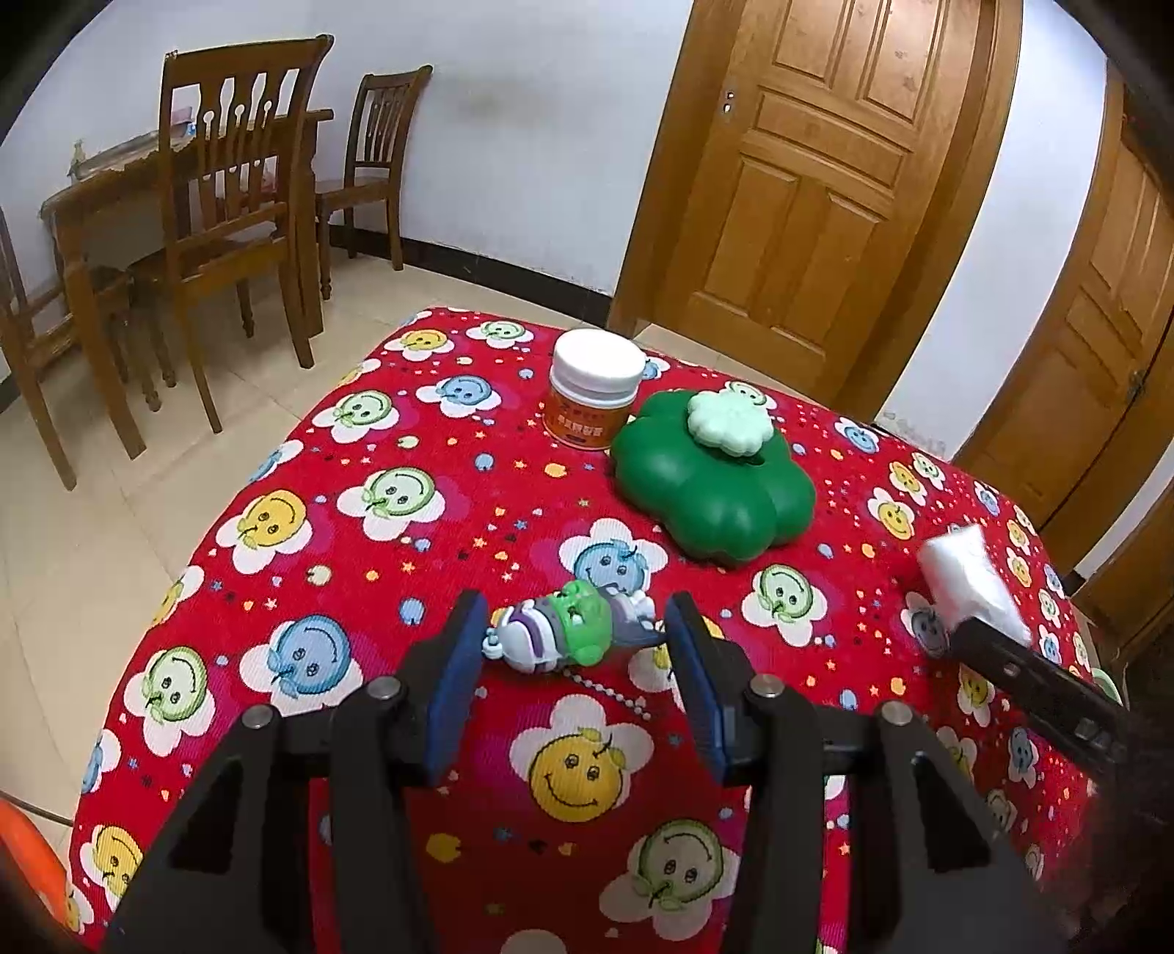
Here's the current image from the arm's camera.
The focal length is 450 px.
Q1. In the wrist camera image, does the green flower-shaped container at pixel (723, 508) need to be moved right or left to be at the red flower cloth at pixel (425, 481)?
(A) right (B) left
A1. B

Q2. Down or up in the picture: which way must the white tissue packet at pixel (963, 581) go to end up at the white-lidded jar at pixel (596, 369)?
(A) down (B) up
A2. B

Q3. Where the green flower-shaped container at pixel (723, 508) currently is, that's where the white-lidded jar at pixel (596, 369) should go; what's the move in the camera's left/right, up/down and forward/back directions?
(A) 2 inches to the left, then 2 inches up, then 1 inch back (B) 2 inches to the right, then 2 inches down, then 1 inch back (C) 2 inches to the right, then 2 inches up, then 1 inch back (D) 2 inches to the left, then 2 inches down, then 1 inch back
A3. B

Q4. The red flower cloth at pixel (425, 481) stays where it is. Does the white tissue packet at pixel (963, 581) need to be moved left or right to reach it?
(A) left (B) right
A4. A

